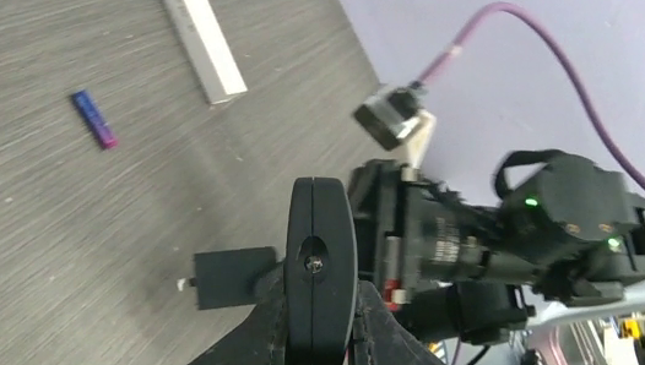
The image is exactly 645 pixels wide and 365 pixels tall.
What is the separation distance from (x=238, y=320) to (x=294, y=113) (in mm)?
256

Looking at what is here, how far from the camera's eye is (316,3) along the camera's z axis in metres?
0.73

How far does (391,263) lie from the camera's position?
338 millimetres

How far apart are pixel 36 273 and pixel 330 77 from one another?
1.500ft

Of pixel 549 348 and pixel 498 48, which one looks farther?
pixel 549 348

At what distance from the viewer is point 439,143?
844 mm

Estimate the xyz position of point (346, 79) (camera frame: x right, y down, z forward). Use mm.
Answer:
(32, -138, 726)

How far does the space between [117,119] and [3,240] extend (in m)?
0.13

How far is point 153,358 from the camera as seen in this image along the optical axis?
0.36m

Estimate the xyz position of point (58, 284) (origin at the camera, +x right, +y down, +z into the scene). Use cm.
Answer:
(-16.2, 6.3, 32.2)

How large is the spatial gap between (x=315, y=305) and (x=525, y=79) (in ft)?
2.45

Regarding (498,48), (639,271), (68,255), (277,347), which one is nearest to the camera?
(277,347)

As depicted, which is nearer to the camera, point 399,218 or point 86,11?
point 399,218

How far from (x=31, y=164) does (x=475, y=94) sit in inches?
24.64

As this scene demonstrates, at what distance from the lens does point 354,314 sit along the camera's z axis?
0.10 m

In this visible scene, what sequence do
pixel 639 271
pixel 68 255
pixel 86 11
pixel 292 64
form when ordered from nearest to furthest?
pixel 68 255
pixel 639 271
pixel 86 11
pixel 292 64

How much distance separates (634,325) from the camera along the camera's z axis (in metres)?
1.40

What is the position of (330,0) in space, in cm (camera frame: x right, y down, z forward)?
(1.1, -25.3, 76.0)

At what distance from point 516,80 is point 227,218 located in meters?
0.51

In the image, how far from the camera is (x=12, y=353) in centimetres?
28.9

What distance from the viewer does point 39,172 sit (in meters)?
0.34

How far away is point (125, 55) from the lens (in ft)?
1.41

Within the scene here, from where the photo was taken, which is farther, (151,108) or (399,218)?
(151,108)
